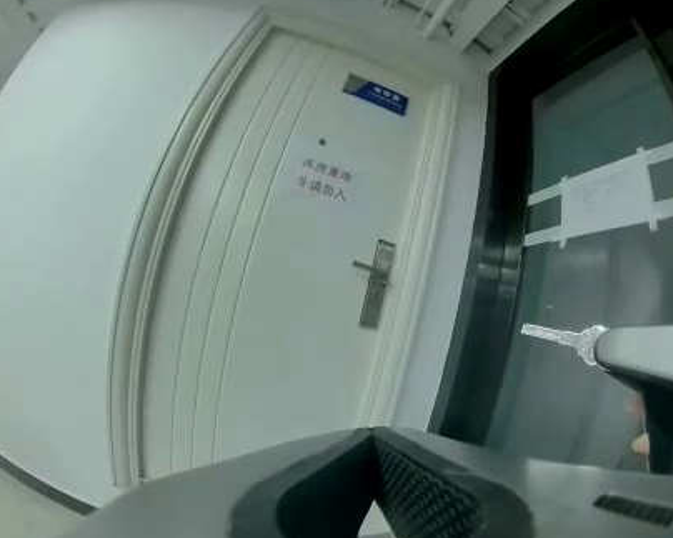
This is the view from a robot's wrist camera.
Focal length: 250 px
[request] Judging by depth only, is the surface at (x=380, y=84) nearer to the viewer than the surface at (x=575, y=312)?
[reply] No.
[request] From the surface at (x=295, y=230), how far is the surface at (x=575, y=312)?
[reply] Approximately 954 mm.
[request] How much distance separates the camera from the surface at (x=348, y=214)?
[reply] Approximately 930 mm.
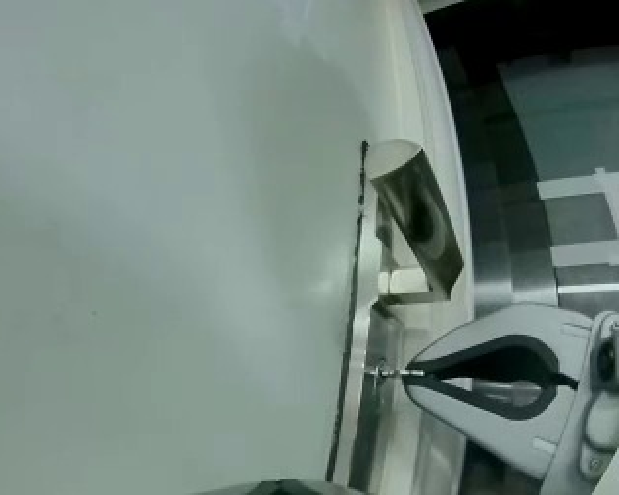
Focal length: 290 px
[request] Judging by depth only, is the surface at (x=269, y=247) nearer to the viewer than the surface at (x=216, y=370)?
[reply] No.
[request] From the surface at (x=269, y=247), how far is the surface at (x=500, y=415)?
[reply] Approximately 155 mm.
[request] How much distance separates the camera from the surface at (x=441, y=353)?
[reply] Approximately 172 mm.
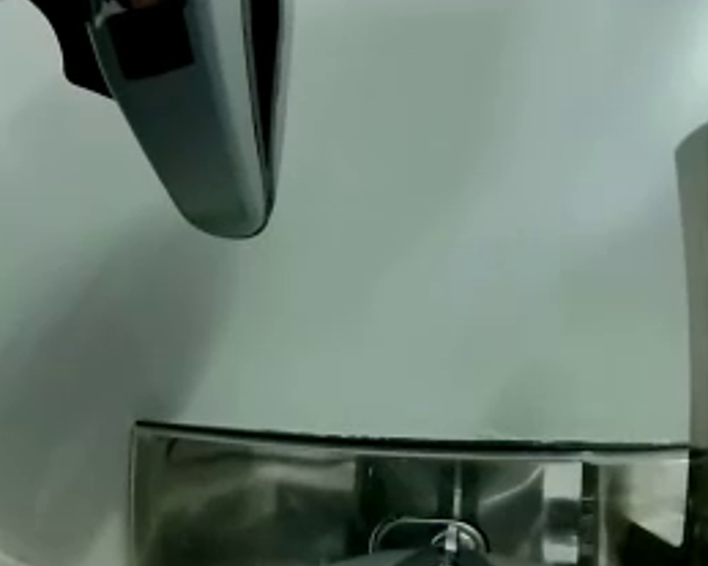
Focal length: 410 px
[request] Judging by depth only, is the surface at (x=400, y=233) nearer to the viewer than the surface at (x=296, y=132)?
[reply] Yes.
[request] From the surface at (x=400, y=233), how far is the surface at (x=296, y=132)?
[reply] Approximately 74 mm.
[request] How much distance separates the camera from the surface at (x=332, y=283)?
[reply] Approximately 168 mm.
